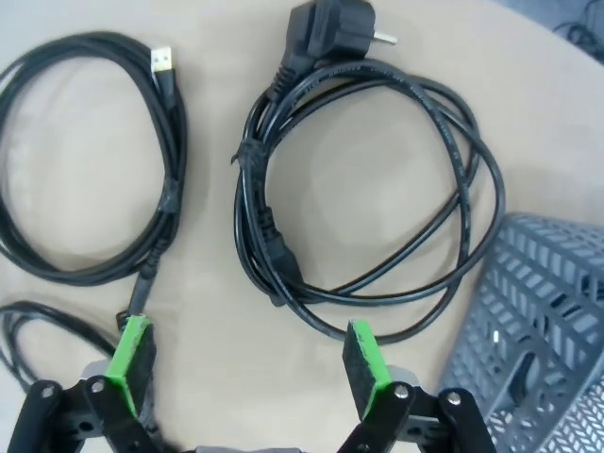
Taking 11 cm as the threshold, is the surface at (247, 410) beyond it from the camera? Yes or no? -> yes
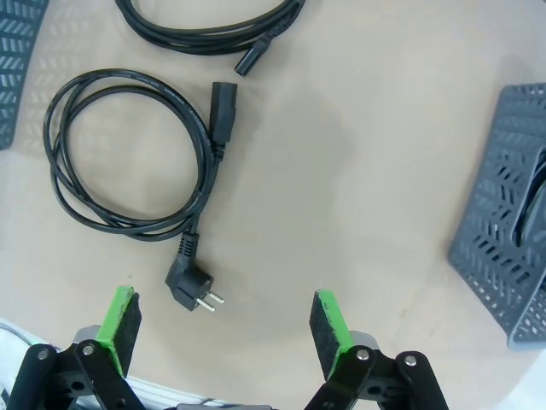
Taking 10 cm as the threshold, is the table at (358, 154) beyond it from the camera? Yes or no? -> yes
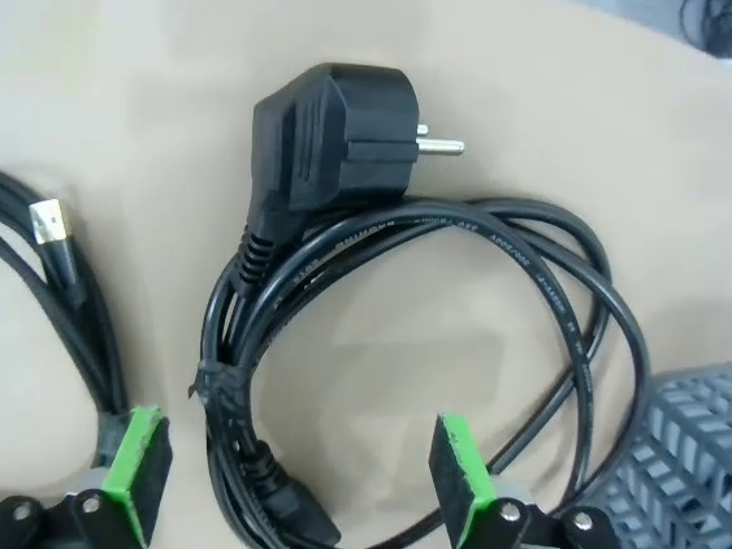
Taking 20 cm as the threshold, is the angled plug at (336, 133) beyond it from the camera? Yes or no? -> no
